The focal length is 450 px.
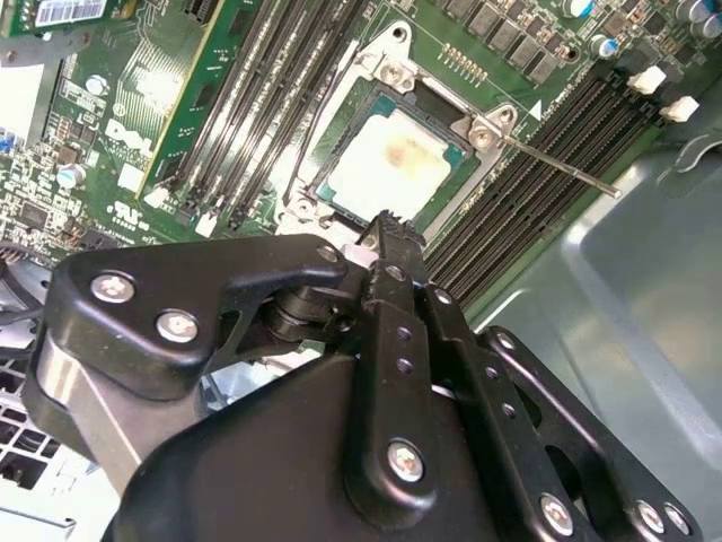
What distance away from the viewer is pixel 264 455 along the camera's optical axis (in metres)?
0.06

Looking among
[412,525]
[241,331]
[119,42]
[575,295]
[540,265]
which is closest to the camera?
[412,525]

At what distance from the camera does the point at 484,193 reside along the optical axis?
20.8 centimetres

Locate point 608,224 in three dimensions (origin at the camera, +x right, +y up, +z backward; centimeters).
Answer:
(11.5, 2.1, -20.4)

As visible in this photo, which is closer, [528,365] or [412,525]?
[412,525]

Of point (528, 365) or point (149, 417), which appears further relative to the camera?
point (528, 365)

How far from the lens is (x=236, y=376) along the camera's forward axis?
0.29m

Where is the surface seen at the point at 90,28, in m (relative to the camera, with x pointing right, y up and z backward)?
(-0.090, 0.081, -0.149)

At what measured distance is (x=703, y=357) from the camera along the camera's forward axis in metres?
0.14

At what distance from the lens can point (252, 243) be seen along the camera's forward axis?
102 mm

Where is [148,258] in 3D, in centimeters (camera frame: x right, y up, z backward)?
(-3.7, 0.2, -7.9)

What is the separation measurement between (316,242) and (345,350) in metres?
0.03

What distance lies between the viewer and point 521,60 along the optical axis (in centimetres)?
17.1

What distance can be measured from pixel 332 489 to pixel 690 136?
20.4cm

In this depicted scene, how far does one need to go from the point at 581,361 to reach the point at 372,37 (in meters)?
0.15

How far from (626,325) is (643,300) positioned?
0.01 meters

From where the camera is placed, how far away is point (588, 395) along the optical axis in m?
0.17

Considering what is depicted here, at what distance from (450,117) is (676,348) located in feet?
0.39

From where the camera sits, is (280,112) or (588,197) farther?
(588,197)

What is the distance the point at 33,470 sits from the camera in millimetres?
220

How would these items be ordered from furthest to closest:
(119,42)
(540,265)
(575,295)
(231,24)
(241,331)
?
(540,265)
(575,295)
(119,42)
(231,24)
(241,331)

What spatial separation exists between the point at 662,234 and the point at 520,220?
0.06 meters

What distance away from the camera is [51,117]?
0.19 meters
